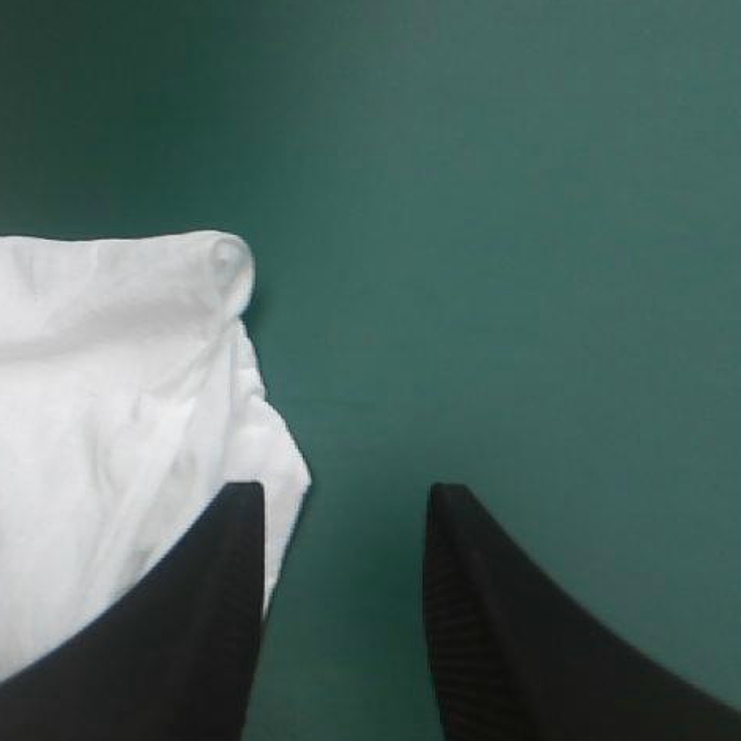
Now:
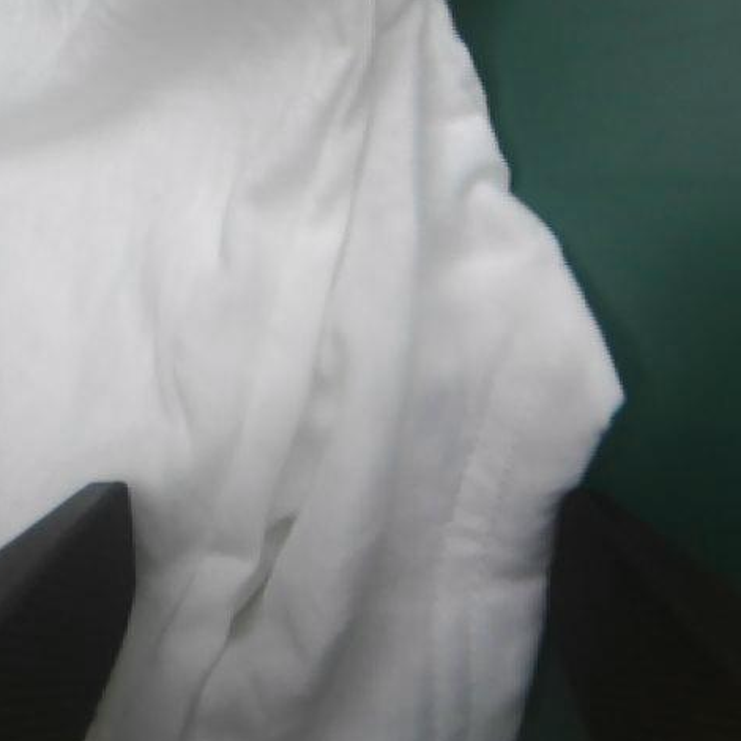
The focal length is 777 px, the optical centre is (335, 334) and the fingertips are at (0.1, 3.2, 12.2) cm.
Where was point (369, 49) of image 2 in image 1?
[215, 340]
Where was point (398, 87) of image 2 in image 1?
[223, 355]
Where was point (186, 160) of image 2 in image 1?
[116, 380]
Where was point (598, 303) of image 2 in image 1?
[303, 449]
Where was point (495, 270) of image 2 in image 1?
[262, 433]
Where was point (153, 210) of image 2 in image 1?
[91, 399]
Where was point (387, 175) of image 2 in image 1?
[216, 388]
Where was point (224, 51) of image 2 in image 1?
[142, 332]
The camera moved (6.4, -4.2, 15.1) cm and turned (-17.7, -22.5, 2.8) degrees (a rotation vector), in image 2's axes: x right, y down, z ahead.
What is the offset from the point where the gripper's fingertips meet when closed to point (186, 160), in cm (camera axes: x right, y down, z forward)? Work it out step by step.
In image 1: (116, 380)
Lens distortion: small
With the camera's turn undone = (116, 380) rotated by (17.7, 22.5, -2.8) degrees = (424, 138)
Parallax in x = 424 - 186 = 238 px
Pixels from centre = 424 - 335 = 89 px
Depth = (focal length · move right - pixels from centre · move ahead) / parallax = (777 · 6.4 - 89 · 15.1) / 238 = (4972.8 - 1343.9) / 238 = 3628.9 / 238 = 15.2 cm
Right of the camera = (x - centre x) · depth / focal length = (186 - 335) · 15.2 / 777 = -2.9 cm
Down from the camera = (y - centre y) · depth / focal length = (160 - 334) · 15.2 / 777 = -3.4 cm
From the fingertips = (right, down, depth) - fingertips = (-2.9, -3.4, 15.2) - (0.1, 3.2, 12.2) = (-3.0, -6.6, 3.0) cm
If I closed now, would that point be between the fingertips? no
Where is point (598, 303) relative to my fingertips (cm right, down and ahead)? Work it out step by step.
In image 1: (303, 449)
Lens distortion: small
With the camera's turn undone = (303, 449) rotated by (17.7, 22.5, -2.8) degrees = (623, 197)
Parallax in y = 197 - 303 = -106 px
Pixels from centre = 197 - 334 = -137 px
Depth = (focal length · move down - pixels from centre · move ahead) / parallax = (777 · (-4.2) - (-137) · 15.1) / (-106) = (-3263.4 - (-2068.7)) / (-106) = -1194.7 / (-106) = 11.3 cm
Right of the camera = (x - centre x) · depth / focal length = (598 - 335) · 11.3 / 777 = 3.8 cm
Down from the camera = (y - centre y) · depth / focal length = (303 - 334) · 11.3 / 777 = -0.5 cm
From the fingertips = (right, down, depth) - fingertips = (3.8, -0.5, 11.3) - (0.1, 3.2, 12.2) = (3.7, -3.7, -0.9) cm
If I closed now, would that point be between the fingertips? no
